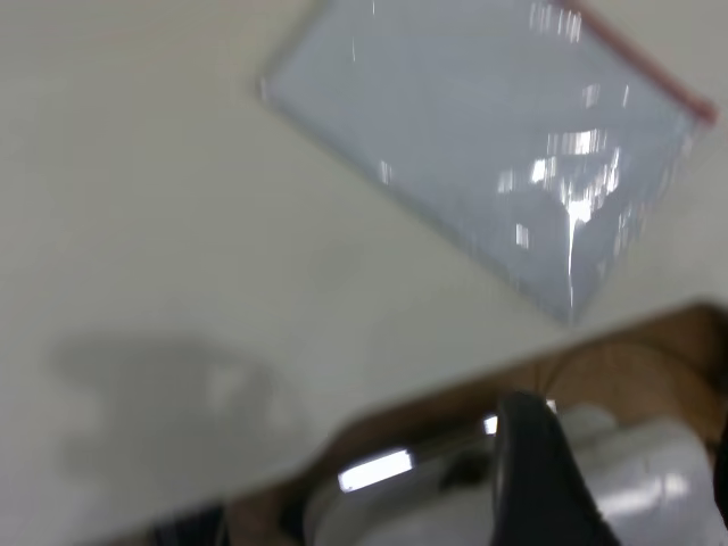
Which has the larger depth value, the spot at pixel x=605, y=203 or the spot at pixel x=107, y=57?
Answer: The spot at pixel x=605, y=203.
Distance of the spot at pixel x=463, y=39 relative to the spot at pixel x=605, y=203? (in inches)
Answer: Approximately 7.0 inches.
Could you estimate how far the spot at pixel x=366, y=249 is from the camera? (in inches)
Answer: Approximately 20.8 inches.
What's the depth to the spot at pixel x=463, y=39? (in inches)
Answer: Approximately 21.9 inches.
From the camera, how far is the spot at pixel x=418, y=291? (in inches)
Answer: Approximately 21.1 inches.
Can you estimate how far the spot at pixel x=418, y=291 is from the spot at pixel x=410, y=88? (in inches)
Answer: Approximately 6.3 inches.
